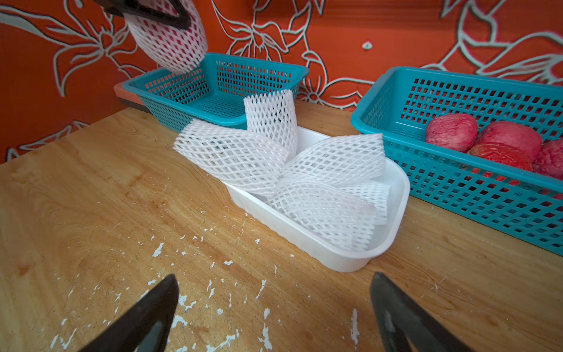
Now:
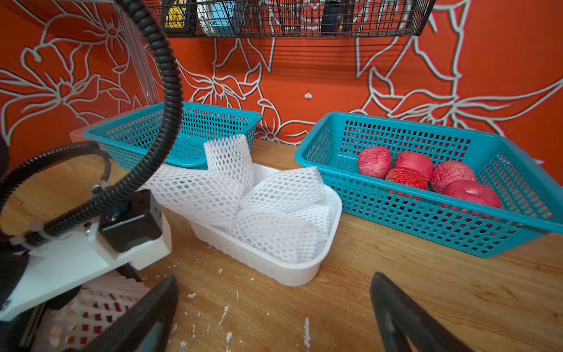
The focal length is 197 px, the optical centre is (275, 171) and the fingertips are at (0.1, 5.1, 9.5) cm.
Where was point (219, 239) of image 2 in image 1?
[257, 208]
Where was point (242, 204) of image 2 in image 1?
[284, 173]
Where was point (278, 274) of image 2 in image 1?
[322, 256]
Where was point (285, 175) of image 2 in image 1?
[339, 142]
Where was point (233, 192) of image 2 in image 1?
[277, 158]
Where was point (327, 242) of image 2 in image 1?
[391, 229]
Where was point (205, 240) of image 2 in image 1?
[242, 207]
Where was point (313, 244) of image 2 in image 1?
[369, 229]
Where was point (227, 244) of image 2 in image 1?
[265, 215]
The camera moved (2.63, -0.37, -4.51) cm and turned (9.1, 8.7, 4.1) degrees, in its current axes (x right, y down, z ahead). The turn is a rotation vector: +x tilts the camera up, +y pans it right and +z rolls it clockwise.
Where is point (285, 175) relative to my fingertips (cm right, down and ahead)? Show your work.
Match in image 1: (339, 142)
Lens distortion: small
Without the rotation = (339, 142) rotated by (-9.1, -8.7, -4.1) degrees = (306, 171)
Parallax in x = 306 − 285 = 21 px
Pixels from centre = 306 − 275 = 31 px
Depth = (focal length × move right − pixels from centre × move ahead) / parallax = (197 × 2.63 − 31 × (-4.51)) / 21 = (518.11 − (-139.81)) / 21 = 657.92 / 21 = 31.3 cm
Right of the camera = (x − centre x) × depth / focal length = (285 − 275) × 31.3 / 197 = 1.6 cm
Down from the camera = (y − centre y) × depth / focal length = (175 − 171) × 31.3 / 197 = 0.6 cm
From the fingertips = (right, down, depth) − fingertips = (1.6, 0.6, 31.3) − (0.1, 5.1, 9.5) = (1.5, -4.5, 21.8) cm
If I closed now, would that point be between the fingertips? no
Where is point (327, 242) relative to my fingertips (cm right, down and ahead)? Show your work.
Match in image 1: (391, 229)
Lens distortion: small
Without the rotation = (391, 229) rotated by (-9.1, -8.7, -4.1) degrees = (364, 252)
Parallax in x = 364 − 327 = 37 px
Pixels from centre = 364 − 275 = 89 px
Depth = (focal length × move right − pixels from centre × move ahead) / parallax = (197 × 2.63 − 89 × (-4.51)) / 37 = (518.11 − (-401.39)) / 37 = 919.5 / 37 = 24.9 cm
Right of the camera ≈ 6.6 cm
Down from the camera ≈ 8.3 cm
From the fingertips = (right, down, depth) − fingertips = (6.6, 8.3, 24.9) − (0.1, 5.1, 9.5) = (6.5, 3.2, 15.4) cm
If I closed now, would that point be between the fingertips? no
